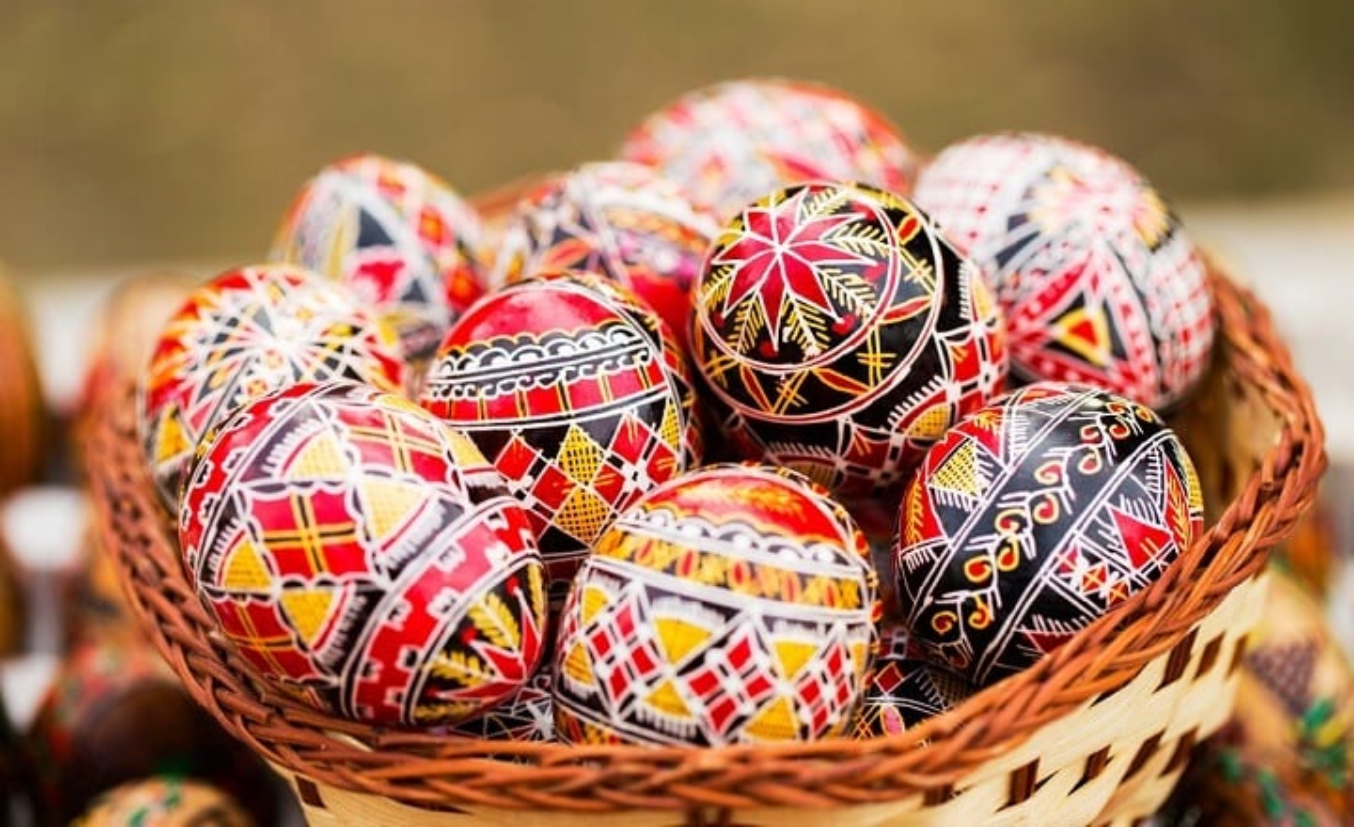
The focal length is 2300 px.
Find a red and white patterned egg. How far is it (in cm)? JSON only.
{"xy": [363, 555], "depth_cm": 32.6}
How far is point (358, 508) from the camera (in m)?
0.327
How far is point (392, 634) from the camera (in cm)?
32.6
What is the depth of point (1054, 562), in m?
0.344
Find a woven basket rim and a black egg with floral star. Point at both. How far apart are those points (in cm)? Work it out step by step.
Woven basket rim: at (723, 765), depth ≈ 31.4 cm
Black egg with floral star: at (841, 333), depth ≈ 36.2 cm
Difference across the image ≈ 6.4 cm
Depth difference = 36.2 − 31.4 = 4.8 cm
Distance = √(difference across the image² + depth difference²) = √(6.4² + 4.8²) = 8.0 cm
